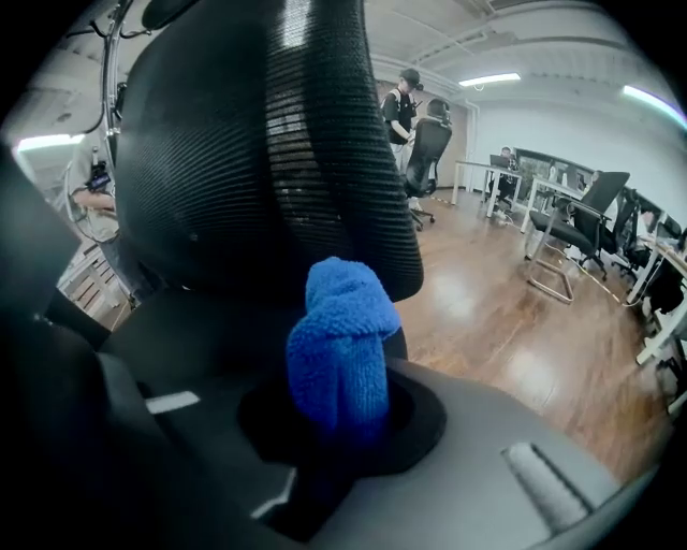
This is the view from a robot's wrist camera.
<question>From where this photo was taken, how far away is the cloth at pixel (x=341, y=345)? Roughly is fine.</question>
<answer>It's roughly 7 cm from the lens.</answer>
<question>Let me know the depth of point (x=317, y=366). Roughly is fine.</question>
<answer>Estimated at 7 cm.</answer>
<question>I'd like the distance from the camera to point (x=333, y=355). Roughly is fine.</question>
<answer>Roughly 6 cm.</answer>
<question>Roughly how far is point (x=442, y=368) from the cloth at pixel (x=341, y=345) in the actual scene? Roughly is fine.</question>
<answer>~80 cm</answer>
<question>Along the viewing direction, how far away is point (x=442, y=368)? Roughly is fine.</question>
<answer>Somewhere near 60 cm.</answer>
